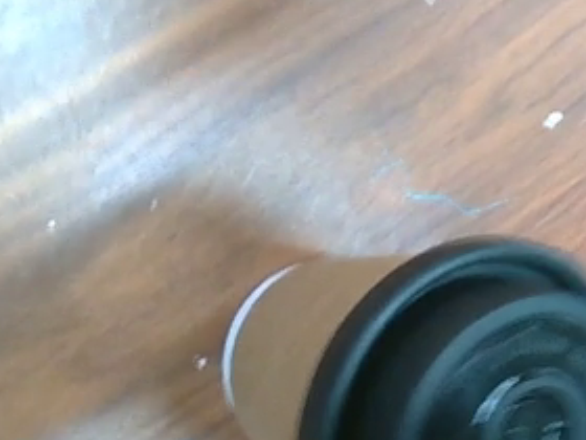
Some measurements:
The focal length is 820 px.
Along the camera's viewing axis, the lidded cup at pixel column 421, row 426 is 149 millimeters out.
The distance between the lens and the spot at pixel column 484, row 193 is 279 millimeters.
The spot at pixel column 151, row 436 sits 236 millimeters from the camera.
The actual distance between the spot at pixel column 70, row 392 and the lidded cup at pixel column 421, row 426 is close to 114 millimeters.
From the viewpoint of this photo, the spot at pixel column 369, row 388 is 156 millimeters away.
